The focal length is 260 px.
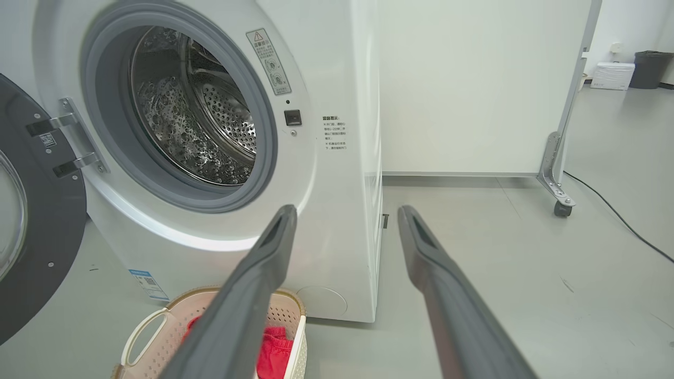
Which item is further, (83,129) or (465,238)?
(465,238)

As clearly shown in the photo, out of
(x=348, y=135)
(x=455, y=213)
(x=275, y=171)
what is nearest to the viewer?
(x=348, y=135)

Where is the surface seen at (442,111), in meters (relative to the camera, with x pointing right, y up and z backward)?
(0.346, 0.255, -0.834)

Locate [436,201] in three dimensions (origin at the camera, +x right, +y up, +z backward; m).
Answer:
(0.359, -0.043, -0.920)

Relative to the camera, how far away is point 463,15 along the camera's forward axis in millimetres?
678

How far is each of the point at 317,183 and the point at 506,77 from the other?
0.720 metres

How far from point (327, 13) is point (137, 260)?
0.615 meters

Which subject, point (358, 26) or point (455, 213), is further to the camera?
point (455, 213)

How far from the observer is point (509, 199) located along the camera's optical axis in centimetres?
88.4

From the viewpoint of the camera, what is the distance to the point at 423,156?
93.6cm

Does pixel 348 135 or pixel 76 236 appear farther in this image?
pixel 76 236

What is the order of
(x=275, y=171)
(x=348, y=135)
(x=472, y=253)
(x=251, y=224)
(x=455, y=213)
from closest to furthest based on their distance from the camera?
(x=348, y=135) → (x=275, y=171) → (x=251, y=224) → (x=472, y=253) → (x=455, y=213)

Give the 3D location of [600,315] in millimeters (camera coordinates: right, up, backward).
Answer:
(549, -260, -507)

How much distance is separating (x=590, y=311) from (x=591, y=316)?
1.2cm

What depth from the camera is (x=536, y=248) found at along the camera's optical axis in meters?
0.685

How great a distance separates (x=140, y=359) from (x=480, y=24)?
3.438 feet

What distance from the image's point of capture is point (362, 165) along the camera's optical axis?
1.120ft

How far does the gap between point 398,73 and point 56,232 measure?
864 millimetres

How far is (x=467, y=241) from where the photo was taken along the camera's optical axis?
734 mm

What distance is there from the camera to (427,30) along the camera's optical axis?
2.350ft

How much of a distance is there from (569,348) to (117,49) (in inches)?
35.97

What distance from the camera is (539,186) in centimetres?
94.0

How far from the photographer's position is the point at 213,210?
0.449m
